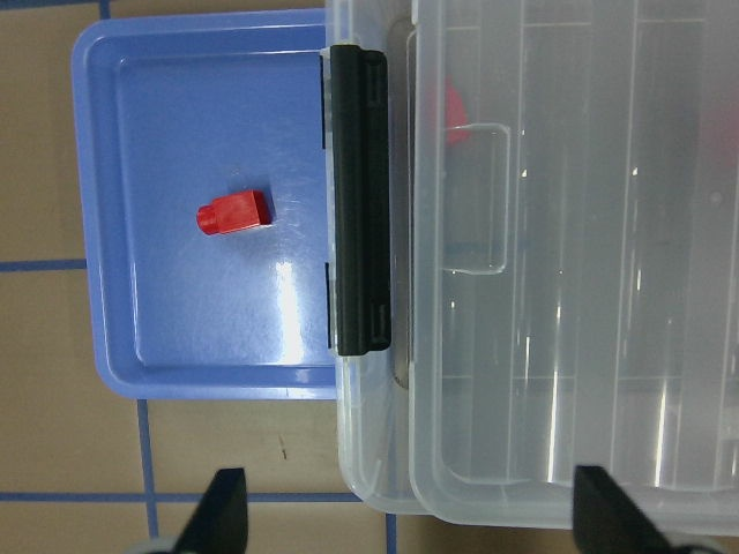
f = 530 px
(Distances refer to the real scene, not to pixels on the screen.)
Query: need distance the spot at (x=271, y=357) to the spot at (x=286, y=489)
Result: about 0.133 meters
Query: Could you estimate how far the spot at (x=315, y=296) is from the camera?
Result: about 0.489 meters
Query: what depth is the spot at (x=263, y=221) at
Result: about 0.471 meters
